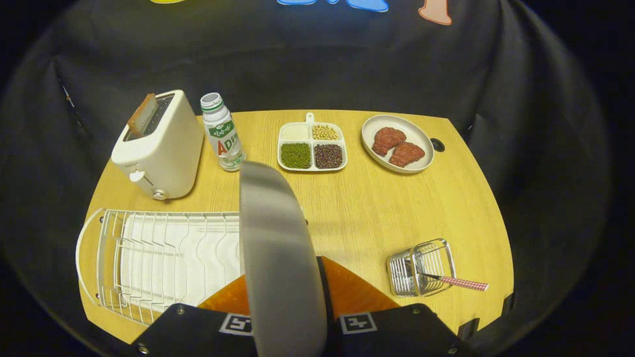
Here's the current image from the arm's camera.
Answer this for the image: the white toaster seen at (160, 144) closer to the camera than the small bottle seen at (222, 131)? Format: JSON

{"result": true}

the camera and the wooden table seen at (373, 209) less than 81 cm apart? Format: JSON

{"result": true}

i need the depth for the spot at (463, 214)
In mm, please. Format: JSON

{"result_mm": 423}

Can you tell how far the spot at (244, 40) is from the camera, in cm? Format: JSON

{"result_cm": 44.7}

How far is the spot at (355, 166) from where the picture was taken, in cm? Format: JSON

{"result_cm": 48.6}

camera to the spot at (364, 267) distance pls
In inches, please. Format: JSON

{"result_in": 13.4}

